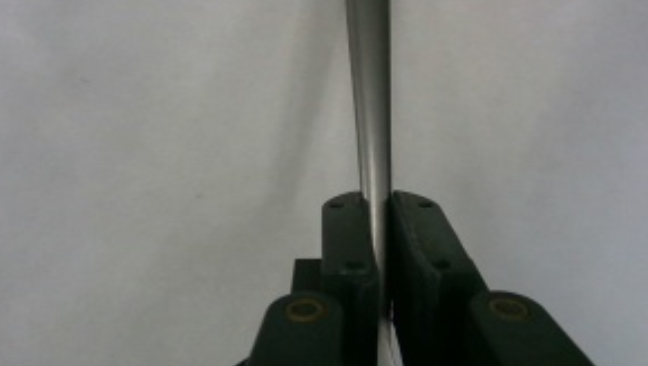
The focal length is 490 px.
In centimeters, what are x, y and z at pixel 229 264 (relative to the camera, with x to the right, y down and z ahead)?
(-2.6, 2.2, 13.1)

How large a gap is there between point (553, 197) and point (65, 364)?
0.14 metres

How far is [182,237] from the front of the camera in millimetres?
131

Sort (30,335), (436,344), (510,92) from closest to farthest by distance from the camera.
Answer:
(436,344)
(30,335)
(510,92)

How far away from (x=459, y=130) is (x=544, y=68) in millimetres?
34

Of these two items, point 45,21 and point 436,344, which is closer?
point 436,344

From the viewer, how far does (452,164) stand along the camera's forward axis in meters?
0.14

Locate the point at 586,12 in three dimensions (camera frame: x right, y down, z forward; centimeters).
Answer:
(8.2, -5.4, 15.1)

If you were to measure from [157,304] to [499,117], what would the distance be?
110 mm

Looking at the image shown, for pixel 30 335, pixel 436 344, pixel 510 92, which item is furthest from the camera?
pixel 510 92

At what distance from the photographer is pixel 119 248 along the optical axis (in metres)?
0.13

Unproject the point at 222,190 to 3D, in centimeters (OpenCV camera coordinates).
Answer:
(-2.8, 0.2, 13.4)

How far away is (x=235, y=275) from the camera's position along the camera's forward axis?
131 millimetres

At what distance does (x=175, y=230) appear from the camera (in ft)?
0.43

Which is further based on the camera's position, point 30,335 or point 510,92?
point 510,92

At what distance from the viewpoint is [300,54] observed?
140 mm

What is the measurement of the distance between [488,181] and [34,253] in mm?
126

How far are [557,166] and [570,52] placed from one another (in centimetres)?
3.6

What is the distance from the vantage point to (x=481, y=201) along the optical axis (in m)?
0.14

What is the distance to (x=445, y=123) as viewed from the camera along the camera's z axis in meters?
0.14

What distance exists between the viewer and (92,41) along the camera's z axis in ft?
0.44
